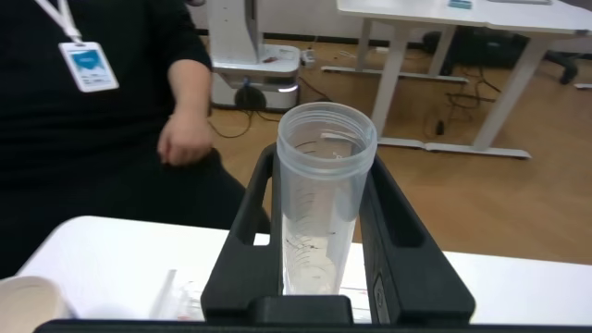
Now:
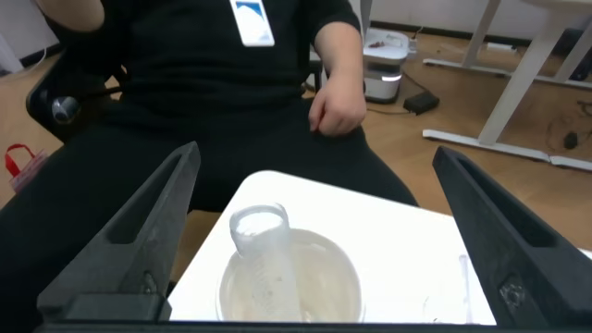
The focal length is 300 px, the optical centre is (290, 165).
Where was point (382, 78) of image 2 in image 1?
[279, 90]
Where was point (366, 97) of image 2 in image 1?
[267, 109]
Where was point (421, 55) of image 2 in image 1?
[319, 63]
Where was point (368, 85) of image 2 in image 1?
[268, 98]
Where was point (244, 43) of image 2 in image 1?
[83, 90]
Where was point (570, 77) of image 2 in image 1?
[439, 72]
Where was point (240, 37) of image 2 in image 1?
[78, 85]
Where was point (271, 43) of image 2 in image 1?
[114, 86]
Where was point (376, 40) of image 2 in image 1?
[269, 55]
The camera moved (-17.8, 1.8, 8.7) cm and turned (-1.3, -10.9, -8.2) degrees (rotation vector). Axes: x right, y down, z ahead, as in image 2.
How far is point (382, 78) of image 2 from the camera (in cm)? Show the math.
In image 1: (279, 90)
Lens distortion: small
Corrected for the turn = (279, 90) rotated by (1.3, 10.9, 8.2) degrees = (348, 85)
Parallax in x = 348 - 382 = -34 px
Pixels from centre = 348 - 290 = 58 px
Depth = (focal length * move right - pixels from centre * move ahead) / parallax = (300 * (-17.8) - 58 * 8.7) / (-34) = (-5340 - 504.6) / (-34) = -5844.6 / (-34) = 171.9 cm
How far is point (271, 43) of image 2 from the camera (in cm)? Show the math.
In image 1: (114, 86)
Lens distortion: small
Corrected for the turn = (114, 86) rotated by (1.3, 10.9, 8.2) degrees = (195, 67)
Parallax in x = 195 - 271 = -76 px
Pixels from centre = 195 - 290 = -95 px
Depth = (focal length * move right - pixels from centre * move ahead) / parallax = (300 * (-17.8) - (-95) * 8.7) / (-76) = (-5340 - (-826.5)) / (-76) = -4513.5 / (-76) = 59.4 cm
